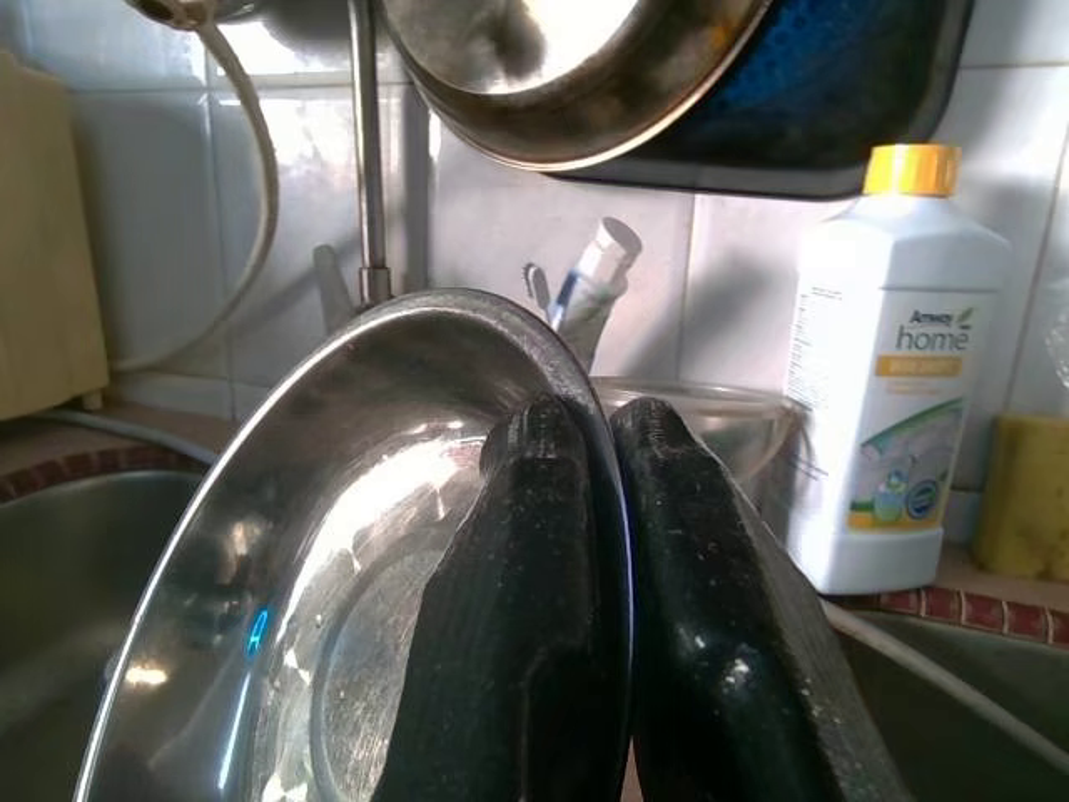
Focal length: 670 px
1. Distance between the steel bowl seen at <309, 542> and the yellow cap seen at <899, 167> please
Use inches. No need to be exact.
12 inches.
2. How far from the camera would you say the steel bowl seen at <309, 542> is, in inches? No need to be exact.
8 inches.
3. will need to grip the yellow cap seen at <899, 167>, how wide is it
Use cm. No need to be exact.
2 centimetres.
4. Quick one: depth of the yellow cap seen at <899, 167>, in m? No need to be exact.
0.32 metres.
